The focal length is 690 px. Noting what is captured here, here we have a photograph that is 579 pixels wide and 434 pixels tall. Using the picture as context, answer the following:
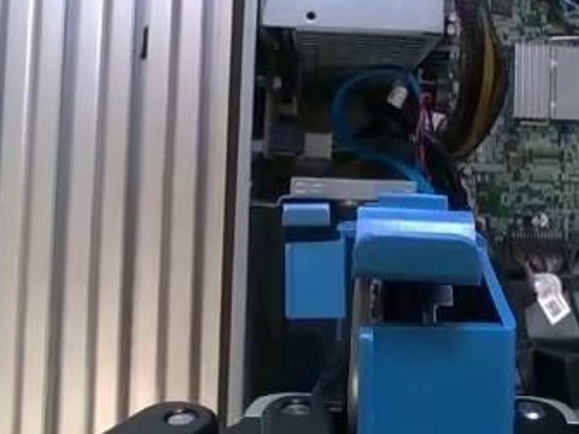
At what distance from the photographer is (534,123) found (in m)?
0.362

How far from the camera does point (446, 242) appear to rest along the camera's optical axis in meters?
0.104

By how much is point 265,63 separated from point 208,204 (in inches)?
6.36

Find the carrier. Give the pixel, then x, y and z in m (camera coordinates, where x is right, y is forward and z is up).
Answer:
(431,381), at (0.022, 0.105, -0.025)

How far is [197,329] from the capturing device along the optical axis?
406 mm

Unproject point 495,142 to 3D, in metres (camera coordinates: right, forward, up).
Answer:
(0.114, 0.367, 0.041)

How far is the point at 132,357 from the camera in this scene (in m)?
0.408

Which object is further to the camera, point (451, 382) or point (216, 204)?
point (216, 204)

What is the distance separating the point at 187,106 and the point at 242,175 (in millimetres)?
187

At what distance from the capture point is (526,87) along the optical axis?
36.1cm

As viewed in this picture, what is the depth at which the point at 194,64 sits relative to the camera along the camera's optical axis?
40.0 centimetres

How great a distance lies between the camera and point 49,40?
0.400 m

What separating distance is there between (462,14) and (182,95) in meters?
0.177

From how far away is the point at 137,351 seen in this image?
1.338 ft

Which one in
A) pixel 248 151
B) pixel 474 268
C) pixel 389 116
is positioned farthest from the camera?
pixel 389 116

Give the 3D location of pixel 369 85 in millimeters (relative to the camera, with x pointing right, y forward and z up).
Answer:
(37, 311, 61)

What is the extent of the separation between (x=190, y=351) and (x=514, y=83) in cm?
23.8

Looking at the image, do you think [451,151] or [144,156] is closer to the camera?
[451,151]
